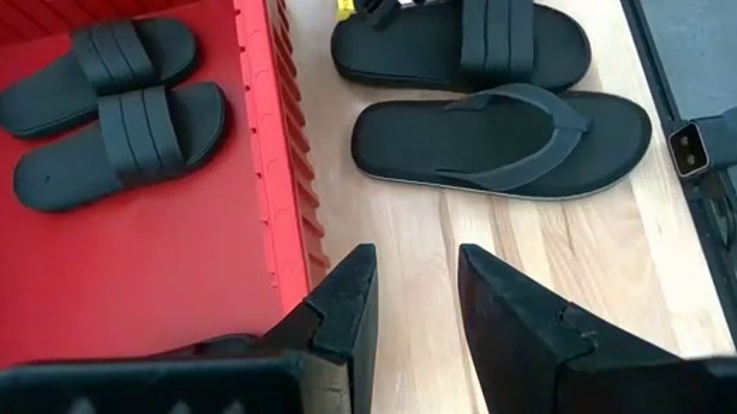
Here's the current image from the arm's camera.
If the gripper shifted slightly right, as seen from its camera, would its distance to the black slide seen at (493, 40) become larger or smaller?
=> smaller
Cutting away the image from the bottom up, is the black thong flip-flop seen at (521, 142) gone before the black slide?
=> yes
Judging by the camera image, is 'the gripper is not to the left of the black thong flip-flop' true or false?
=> false
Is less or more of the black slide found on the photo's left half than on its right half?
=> less
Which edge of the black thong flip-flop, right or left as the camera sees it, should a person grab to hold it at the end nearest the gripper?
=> left
